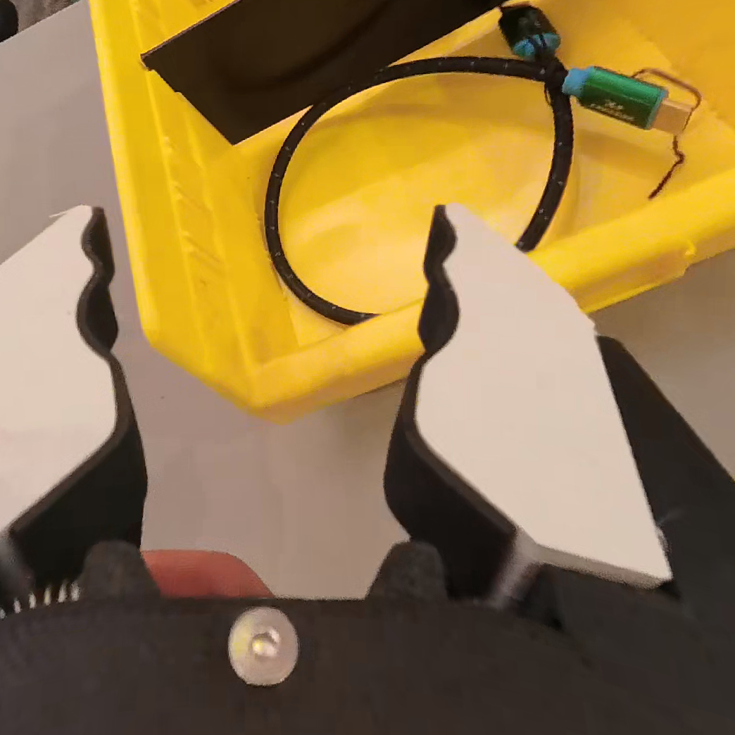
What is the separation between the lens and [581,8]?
0.25 meters

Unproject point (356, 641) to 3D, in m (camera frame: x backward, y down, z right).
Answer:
(-0.056, 0.023, -0.002)

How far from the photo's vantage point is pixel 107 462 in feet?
0.22

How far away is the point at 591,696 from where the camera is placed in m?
0.06

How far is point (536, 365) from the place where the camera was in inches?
3.50

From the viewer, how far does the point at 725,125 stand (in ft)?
0.73

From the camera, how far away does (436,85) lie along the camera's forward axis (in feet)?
0.85

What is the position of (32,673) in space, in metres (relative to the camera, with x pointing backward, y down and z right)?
(-0.049, 0.025, -0.028)

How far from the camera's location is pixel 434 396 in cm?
8.2

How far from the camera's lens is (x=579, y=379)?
8.8 cm

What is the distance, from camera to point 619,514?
7.4 centimetres
